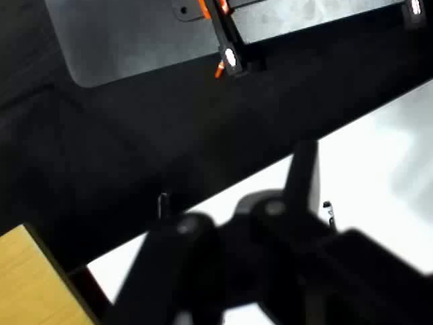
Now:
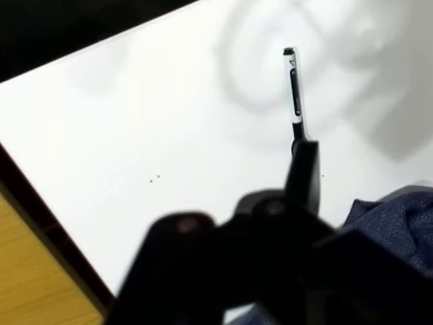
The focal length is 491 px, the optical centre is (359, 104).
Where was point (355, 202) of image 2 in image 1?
hidden
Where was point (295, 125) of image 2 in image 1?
hidden
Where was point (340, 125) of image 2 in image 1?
hidden
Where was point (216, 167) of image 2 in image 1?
hidden
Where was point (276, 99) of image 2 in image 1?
hidden
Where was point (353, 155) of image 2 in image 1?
hidden
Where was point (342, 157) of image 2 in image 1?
hidden
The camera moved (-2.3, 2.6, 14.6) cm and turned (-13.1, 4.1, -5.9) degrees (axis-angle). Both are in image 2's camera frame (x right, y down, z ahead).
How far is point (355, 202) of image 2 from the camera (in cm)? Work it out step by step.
Match in image 1: hidden, so can't triangulate
Depth by eye ≈ 52.6 cm
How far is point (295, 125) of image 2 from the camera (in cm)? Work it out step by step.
Match in image 1: hidden, so can't triangulate
Depth by eye ≈ 49.7 cm
